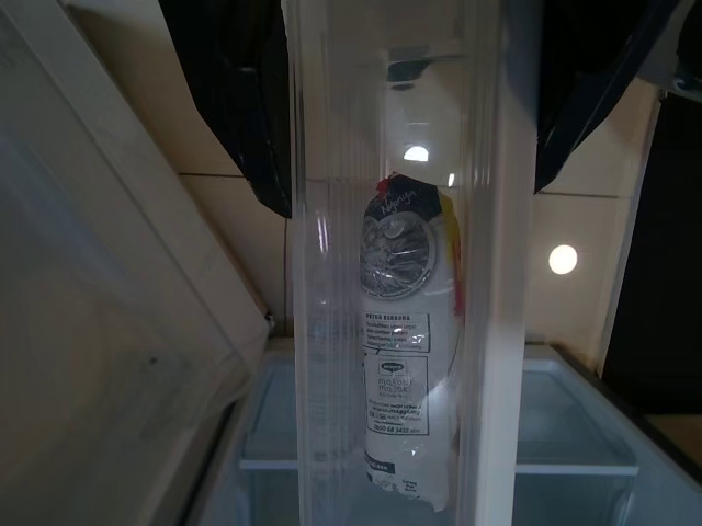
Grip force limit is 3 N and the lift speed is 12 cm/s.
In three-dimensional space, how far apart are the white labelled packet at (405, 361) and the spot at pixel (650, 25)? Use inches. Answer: 3.4 inches.
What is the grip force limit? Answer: 3 N
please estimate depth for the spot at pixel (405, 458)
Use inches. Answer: 4.8 inches.
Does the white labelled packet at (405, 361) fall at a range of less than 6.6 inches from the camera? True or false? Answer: True.
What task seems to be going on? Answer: Handling an item in a fridge door shelf
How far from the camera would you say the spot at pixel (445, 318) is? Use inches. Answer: 4.3 inches.
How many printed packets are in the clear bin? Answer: There is one printed packet.
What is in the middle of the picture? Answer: A white plastic packet with printed labels
